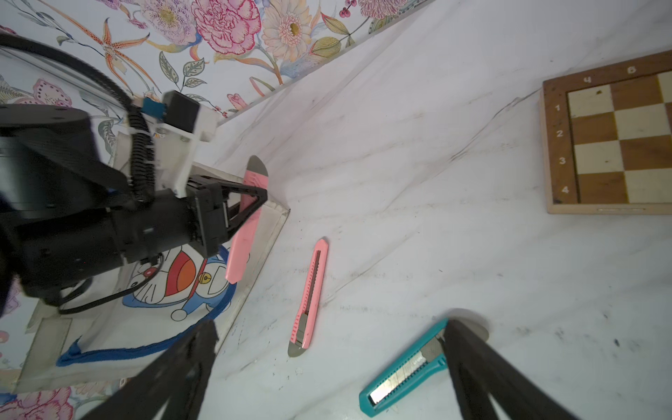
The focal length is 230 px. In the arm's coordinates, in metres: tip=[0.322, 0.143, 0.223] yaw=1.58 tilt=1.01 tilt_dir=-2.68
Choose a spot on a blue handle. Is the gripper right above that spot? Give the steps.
Blue handle: pixel (437, 365)
Where the gripper would land: (440, 318)
Error right in the picture ≈ -0.006 m
Error up in the picture ≈ -0.039 m
Picture right, in the arm's axes = (cos(yaw), sin(yaw)) = (cos(1.58), sin(1.58)) = (-0.009, 1.000)
Picture up, in the arm's axes = (-sin(yaw), cos(yaw)) = (-1.000, -0.009)
Move = error right * picture right + error up * picture up = -0.006 * (-0.009, 1.000) + (-0.039) * (-1.000, -0.009) = (0.039, -0.006) m
Goal = tip + move = (0.322, 0.143) + (0.039, -0.006) = (0.361, 0.137) m
Distance to move = sqrt(0.039^2 + (-0.006)^2) = 0.039 m
Lined up (within 0.02 m)? 0.039 >= 0.02, so no
